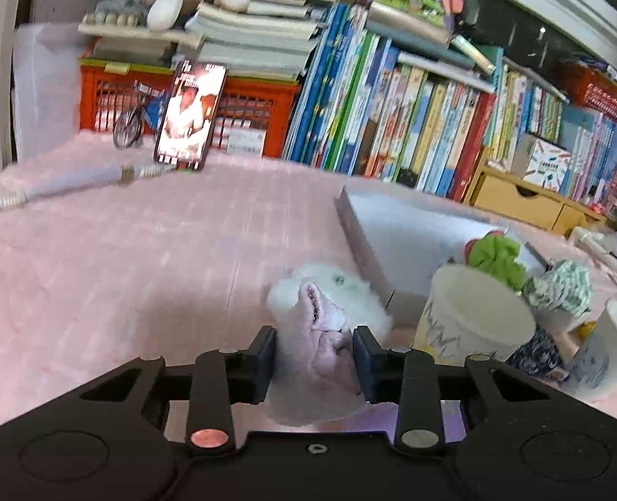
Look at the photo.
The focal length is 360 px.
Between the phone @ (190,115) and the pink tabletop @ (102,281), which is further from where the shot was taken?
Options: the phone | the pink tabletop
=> the phone
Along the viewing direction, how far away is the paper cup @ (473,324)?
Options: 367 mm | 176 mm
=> 176 mm
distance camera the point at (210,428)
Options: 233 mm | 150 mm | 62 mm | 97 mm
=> 62 mm
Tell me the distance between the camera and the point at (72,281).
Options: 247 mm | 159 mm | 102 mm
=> 247 mm
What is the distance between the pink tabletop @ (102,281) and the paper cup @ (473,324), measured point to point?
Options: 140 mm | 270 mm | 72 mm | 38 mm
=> 270 mm
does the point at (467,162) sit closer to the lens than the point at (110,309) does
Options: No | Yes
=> No
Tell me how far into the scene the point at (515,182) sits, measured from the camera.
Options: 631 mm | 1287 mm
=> 631 mm
